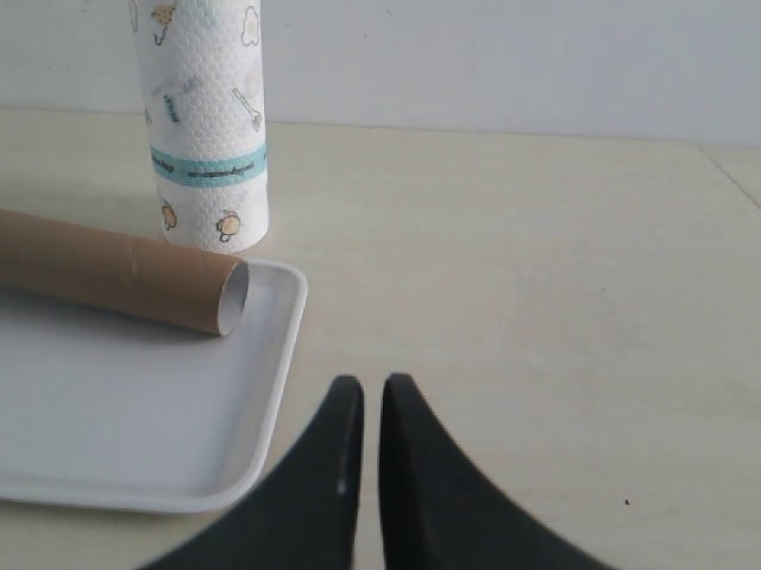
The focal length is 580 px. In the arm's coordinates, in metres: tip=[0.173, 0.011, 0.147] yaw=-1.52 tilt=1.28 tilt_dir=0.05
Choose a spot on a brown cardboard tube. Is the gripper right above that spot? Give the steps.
Brown cardboard tube: at (113, 268)
Spot straight below the gripper: below the picture
Error right in the picture ≈ -0.157 m
Error up in the picture ≈ 0.206 m
Picture right, in the arm's axes = (cos(yaw), sin(yaw)) = (cos(-1.52), sin(-1.52)) = (0.051, -0.999)
Picture up, in the arm's axes = (-sin(yaw), cos(yaw)) = (0.999, 0.051)
Move = error right × picture right + error up × picture up = -0.157 × (0.051, -0.999) + 0.206 × (0.999, 0.051) = (0.198, 0.167) m
Target = tip + move = (0.173, 0.011) + (0.198, 0.167) = (0.371, 0.178) m
Length of the move = √(0.198² + 0.167²) = 0.259 m
Lined up (within 0.02 m)? 0.259 ≥ 0.02, so no
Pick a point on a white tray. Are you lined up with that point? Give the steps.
White tray: at (120, 416)
Spot straight below the gripper: below the picture
Error right in the picture ≈ -0.136 m
Error up in the picture ≈ 0.129 m
Picture right, in the arm's axes = (cos(yaw), sin(yaw)) = (cos(-1.52), sin(-1.52)) = (0.051, -0.999)
Picture up, in the arm's axes = (-sin(yaw), cos(yaw)) = (0.999, 0.051)
Move = error right × picture right + error up × picture up = -0.136 × (0.051, -0.999) + 0.129 × (0.999, 0.051) = (0.122, 0.142) m
Target = tip + move = (0.173, 0.011) + (0.122, 0.142) = (0.295, 0.153) m
Length of the move = √(0.122² + 0.142²) = 0.187 m
Lined up (within 0.02 m)? 0.187 ≥ 0.02, so no
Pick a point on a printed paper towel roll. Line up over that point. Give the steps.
Printed paper towel roll: at (203, 119)
Spot straight below the gripper: below the picture
Error right in the picture ≈ -0.112 m
Error up in the picture ≈ 0.290 m
Picture right, in the arm's axes = (cos(yaw), sin(yaw)) = (cos(-1.52), sin(-1.52)) = (0.051, -0.999)
Picture up, in the arm's axes = (-sin(yaw), cos(yaw)) = (0.999, 0.051)
Move = error right × picture right + error up × picture up = -0.112 × (0.051, -0.999) + 0.290 × (0.999, 0.051) = (0.284, 0.127) m
Target = tip + move = (0.173, 0.011) + (0.284, 0.127) = (0.457, 0.138) m
Length of the move = √(0.284² + 0.127²) = 0.311 m
Lined up before the move (within 0.02 m)? 0.311 ≥ 0.02, so no
